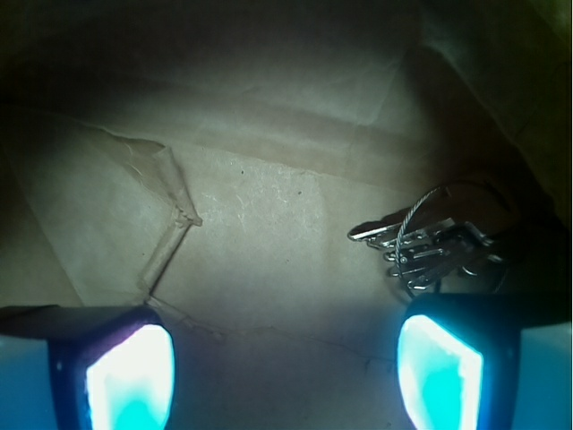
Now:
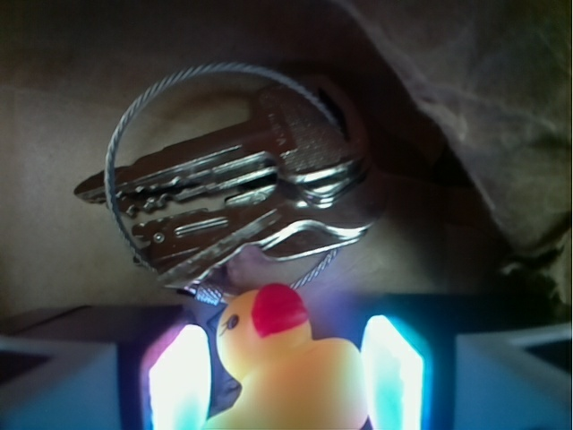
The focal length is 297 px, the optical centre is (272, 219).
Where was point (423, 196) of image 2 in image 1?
[544, 237]
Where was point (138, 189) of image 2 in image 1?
[387, 232]
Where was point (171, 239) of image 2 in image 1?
[411, 261]
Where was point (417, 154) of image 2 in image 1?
[541, 210]
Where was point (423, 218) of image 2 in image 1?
[544, 251]
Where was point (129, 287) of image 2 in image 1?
[380, 288]
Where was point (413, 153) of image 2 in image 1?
[538, 210]
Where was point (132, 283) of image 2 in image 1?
[381, 286]
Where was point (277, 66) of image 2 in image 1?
[459, 160]
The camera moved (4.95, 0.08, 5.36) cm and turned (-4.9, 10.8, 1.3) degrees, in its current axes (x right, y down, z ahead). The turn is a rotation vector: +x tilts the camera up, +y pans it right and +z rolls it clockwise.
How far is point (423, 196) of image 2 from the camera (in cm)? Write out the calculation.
Same point in image 1: (544, 237)
Lens distortion: too large to triangulate
Depth by eye ≈ 7.9 cm
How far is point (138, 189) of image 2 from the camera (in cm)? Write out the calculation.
Same point in image 1: (387, 232)
Lens distortion: small
Corrected for the turn = (387, 232) rotated by (4.9, -10.8, -1.3) degrees = (326, 205)
Shift in x = 326 − 138 = 188 px
Pixels from centre = 326 − 272 = 54 px
Depth = (focal length × move right − pixels from centre × move ahead) ÷ shift = (297 × 4.95 − 54 × 5.36) ÷ 188 = (1470.15 − 289.44) ÷ 188 = 1180.71 ÷ 188 = 6.3 cm
